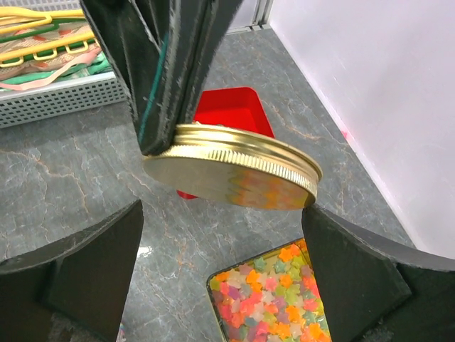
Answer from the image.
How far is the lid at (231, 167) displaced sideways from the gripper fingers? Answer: right: 0.4 centimetres
